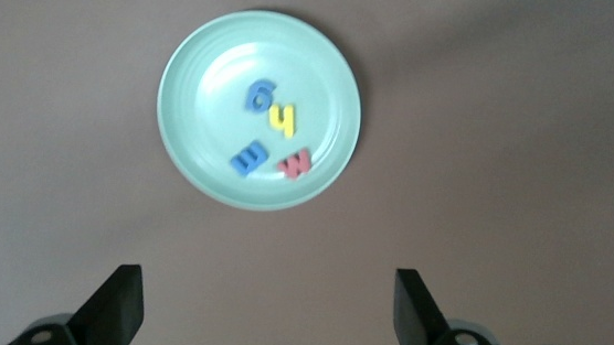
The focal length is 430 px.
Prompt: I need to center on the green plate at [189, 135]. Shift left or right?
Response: Left, I think.

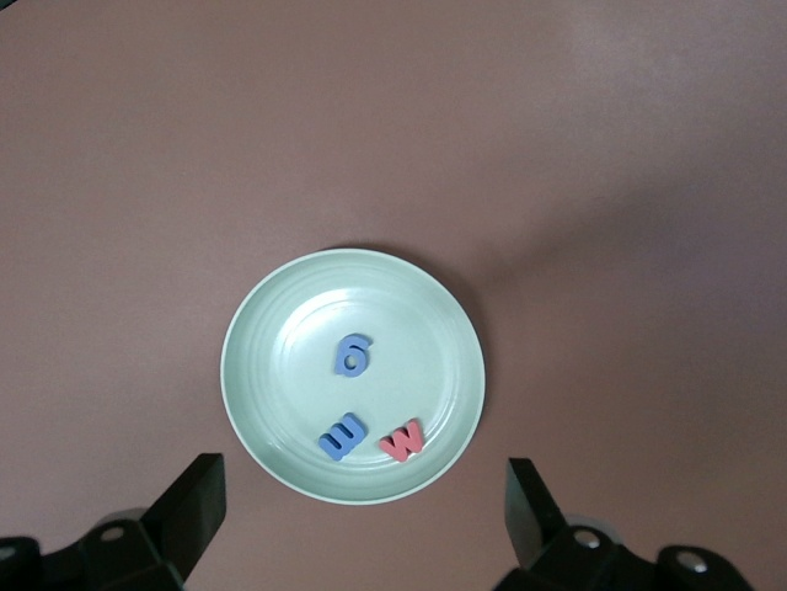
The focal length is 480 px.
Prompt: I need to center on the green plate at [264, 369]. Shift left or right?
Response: Left, I think.

